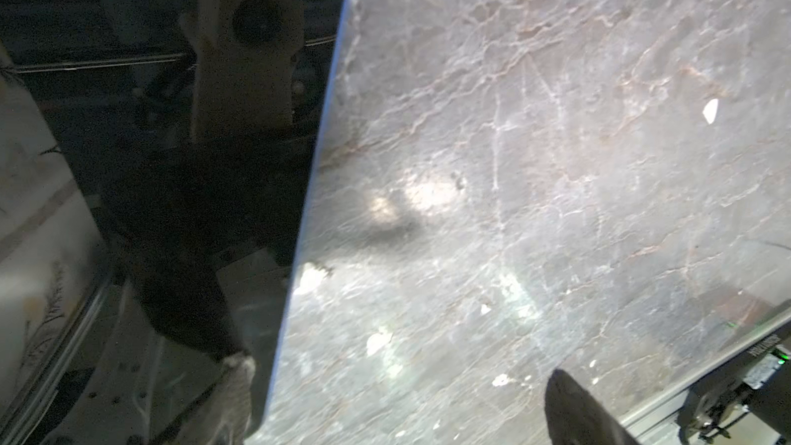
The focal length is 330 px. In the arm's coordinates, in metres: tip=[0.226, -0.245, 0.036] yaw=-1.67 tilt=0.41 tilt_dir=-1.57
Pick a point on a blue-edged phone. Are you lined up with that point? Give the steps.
Blue-edged phone: pixel (141, 156)
Going straight down, the gripper lands at: (362, 312)
Offset right in the image ≈ -0.050 m
Offset up in the image ≈ 0.060 m
Image right, in the arm's axes = (cos(yaw), sin(yaw)) = (cos(-1.67), sin(-1.67)) = (-0.099, -0.995)
Image up, in the arm's axes = (-sin(yaw), cos(yaw)) = (0.995, -0.099)
Move = offset right × image right + offset up × image up = -0.050 × (-0.099, -0.995) + 0.060 × (0.995, -0.099) = (0.065, 0.044) m
Target = tip + move = (0.226, -0.245) + (0.065, 0.044) = (0.291, -0.201) m
Distance to move = √(0.065² + 0.044²) = 0.078 m
Lined up (within 0.02 m)? 0.078 ≥ 0.02, so no
